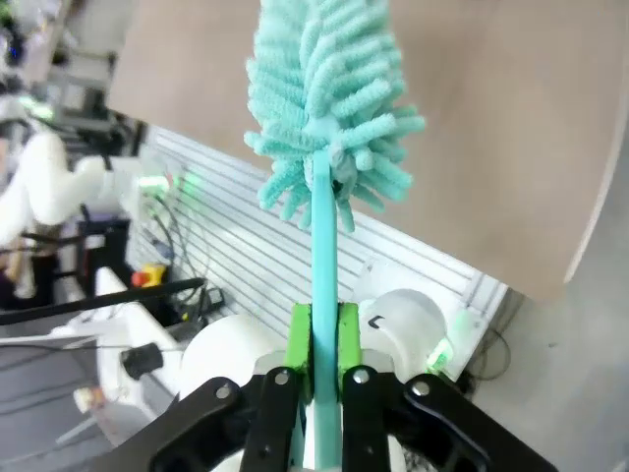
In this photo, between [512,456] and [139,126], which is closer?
[512,456]

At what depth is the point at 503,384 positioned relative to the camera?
45.53 inches

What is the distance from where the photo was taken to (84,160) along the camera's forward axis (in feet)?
2.513

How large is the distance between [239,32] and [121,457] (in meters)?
0.689

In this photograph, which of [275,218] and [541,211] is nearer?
[541,211]

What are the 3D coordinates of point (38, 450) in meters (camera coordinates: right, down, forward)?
(-2.314, 1.755, 1.946)

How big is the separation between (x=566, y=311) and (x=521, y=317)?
0.175 m

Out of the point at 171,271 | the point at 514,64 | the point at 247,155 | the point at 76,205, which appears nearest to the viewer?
the point at 514,64

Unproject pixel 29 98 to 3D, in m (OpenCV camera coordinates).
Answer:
(-1.891, -0.960, 1.679)

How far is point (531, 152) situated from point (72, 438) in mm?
3435

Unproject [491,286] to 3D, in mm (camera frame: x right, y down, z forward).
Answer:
(283, 70, 511)

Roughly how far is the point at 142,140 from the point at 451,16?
2425 mm

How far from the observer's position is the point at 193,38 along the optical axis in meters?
0.657

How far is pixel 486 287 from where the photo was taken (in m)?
0.517

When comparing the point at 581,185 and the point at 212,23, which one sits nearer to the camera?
the point at 581,185

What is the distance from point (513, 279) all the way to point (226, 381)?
15.02 inches

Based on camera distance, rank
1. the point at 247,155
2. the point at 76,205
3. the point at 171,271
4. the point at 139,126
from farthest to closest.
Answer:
the point at 139,126, the point at 171,271, the point at 76,205, the point at 247,155

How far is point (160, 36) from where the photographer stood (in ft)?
2.394

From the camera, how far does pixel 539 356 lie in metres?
1.076

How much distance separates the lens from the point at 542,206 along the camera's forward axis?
0.348 meters

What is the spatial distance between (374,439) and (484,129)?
1.314 ft

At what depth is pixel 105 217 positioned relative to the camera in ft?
7.109

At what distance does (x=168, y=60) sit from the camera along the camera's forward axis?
2.327 ft
